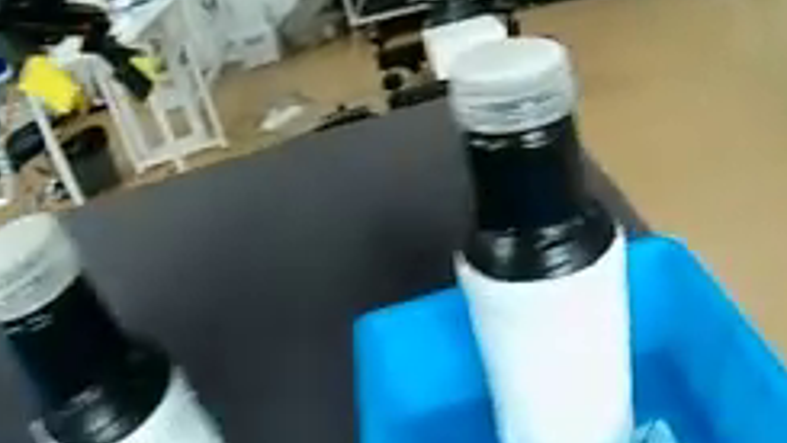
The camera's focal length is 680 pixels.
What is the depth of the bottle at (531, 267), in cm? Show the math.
Actual span ≈ 6.1 cm
Endpoints: (457, 272), (624, 262)
Apparent span = √((624 - 457)² + (272 - 262)²) = 167 px
Distance from the camera = focal length · actual span / apparent span = 680 · 6.1 / 167 = 24.8 cm
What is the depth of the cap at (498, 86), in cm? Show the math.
Actual span ≈ 3.9 cm
Endpoints: (451, 86), (573, 86)
Apparent span = 573 - 451 = 122 px
Distance from the camera = focal length · actual span / apparent span = 680 · 3.9 / 122 = 21.7 cm
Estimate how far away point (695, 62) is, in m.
2.619
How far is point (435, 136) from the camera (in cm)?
66.9
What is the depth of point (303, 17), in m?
3.962
